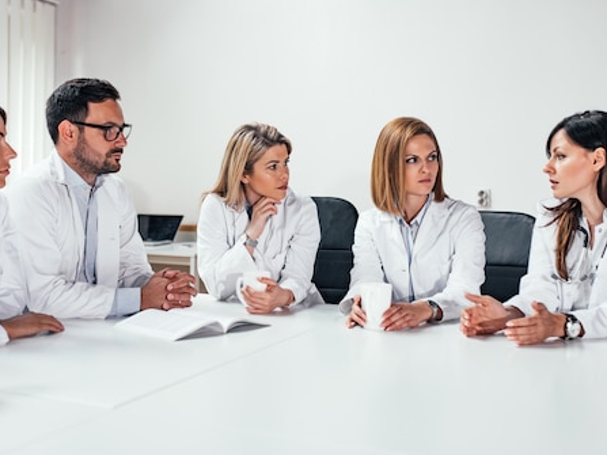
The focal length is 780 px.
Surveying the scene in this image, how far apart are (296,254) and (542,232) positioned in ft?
2.75

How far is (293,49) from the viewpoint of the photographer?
4.33 meters

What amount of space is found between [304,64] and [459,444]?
134 inches

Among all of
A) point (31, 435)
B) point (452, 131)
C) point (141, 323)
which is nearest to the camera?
point (31, 435)

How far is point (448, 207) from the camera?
2.59 m

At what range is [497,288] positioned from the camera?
272 centimetres

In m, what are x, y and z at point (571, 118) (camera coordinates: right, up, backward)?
(0.76, 0.31, -2.25)

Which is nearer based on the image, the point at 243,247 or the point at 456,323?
the point at 456,323

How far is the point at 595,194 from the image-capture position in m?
2.21

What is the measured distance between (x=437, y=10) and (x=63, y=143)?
2284 mm

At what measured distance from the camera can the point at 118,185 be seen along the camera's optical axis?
8.49 ft

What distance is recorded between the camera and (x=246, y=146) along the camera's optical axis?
110 inches

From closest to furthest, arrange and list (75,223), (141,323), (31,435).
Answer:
(31,435)
(141,323)
(75,223)

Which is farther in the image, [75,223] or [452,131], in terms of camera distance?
[452,131]

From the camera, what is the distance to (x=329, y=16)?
424 centimetres

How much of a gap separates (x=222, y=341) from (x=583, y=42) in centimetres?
271

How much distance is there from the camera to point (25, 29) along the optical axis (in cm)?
453

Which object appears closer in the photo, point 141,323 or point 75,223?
point 141,323

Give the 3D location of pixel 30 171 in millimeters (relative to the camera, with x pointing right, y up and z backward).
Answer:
(-863, 176, -2438)

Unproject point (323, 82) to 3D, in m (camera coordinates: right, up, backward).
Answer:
(0.11, 0.79, -4.26)

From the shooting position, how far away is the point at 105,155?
8.07ft

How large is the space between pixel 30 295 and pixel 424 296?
3.98 feet

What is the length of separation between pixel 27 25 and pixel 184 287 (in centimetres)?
294
